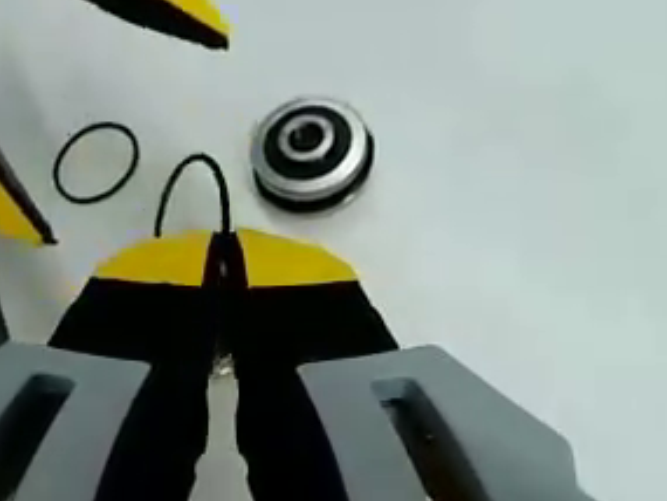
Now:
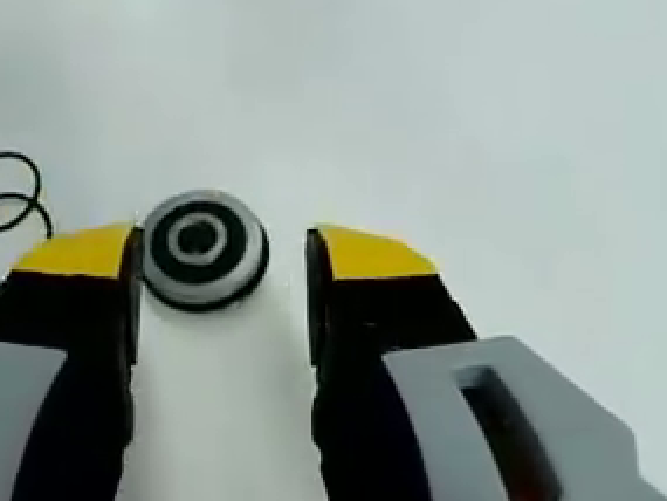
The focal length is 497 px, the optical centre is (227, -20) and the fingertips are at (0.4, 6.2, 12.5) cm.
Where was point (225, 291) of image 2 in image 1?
[337, 184]
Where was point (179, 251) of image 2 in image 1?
[290, 150]
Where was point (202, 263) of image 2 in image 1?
[313, 159]
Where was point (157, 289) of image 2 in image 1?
[272, 191]
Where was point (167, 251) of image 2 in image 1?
[279, 153]
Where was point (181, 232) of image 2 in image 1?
[291, 134]
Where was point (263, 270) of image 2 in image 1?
[369, 163]
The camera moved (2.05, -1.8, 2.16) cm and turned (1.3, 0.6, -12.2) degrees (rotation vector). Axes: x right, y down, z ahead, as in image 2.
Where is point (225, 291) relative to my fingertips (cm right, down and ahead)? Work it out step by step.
Same point in image 1: (337, 184)
Lens distortion: too large to triangulate
Depth by eye ≈ 12.9 cm
Right of the camera ≈ -0.1 cm
Down from the camera ≈ 9.4 cm
From the fingertips = (right, down, depth) − fingertips = (-0.1, 9.4, 12.9) − (0.4, 6.2, 12.5) = (-0.5, 3.2, 0.4) cm
Between the fingers? no
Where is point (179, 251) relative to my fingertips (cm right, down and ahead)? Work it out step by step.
Same point in image 1: (290, 150)
Lens distortion: too large to triangulate
Depth by eye ≈ 13.8 cm
Right of the camera ≈ -1.5 cm
Down from the camera ≈ 8.4 cm
From the fingertips = (right, down, depth) − fingertips = (-1.5, 8.4, 13.8) − (0.4, 6.2, 12.5) = (-1.9, 2.2, 1.3) cm
Between the fingers? no
